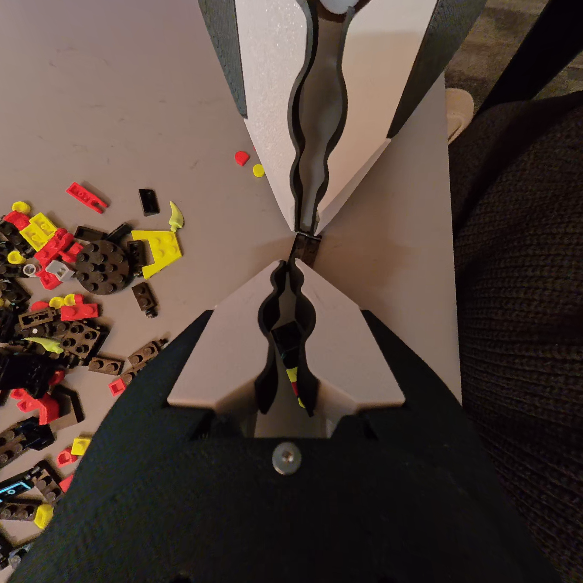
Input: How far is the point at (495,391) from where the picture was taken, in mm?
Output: approximately 132 mm
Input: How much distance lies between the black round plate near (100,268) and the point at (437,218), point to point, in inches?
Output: approximately 8.6 in
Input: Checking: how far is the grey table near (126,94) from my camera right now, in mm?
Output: approximately 164 mm
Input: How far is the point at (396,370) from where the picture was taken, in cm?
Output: approximately 7.4 cm
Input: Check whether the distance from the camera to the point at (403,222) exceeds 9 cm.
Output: yep
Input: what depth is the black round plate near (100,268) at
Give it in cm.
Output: approximately 14.4 cm
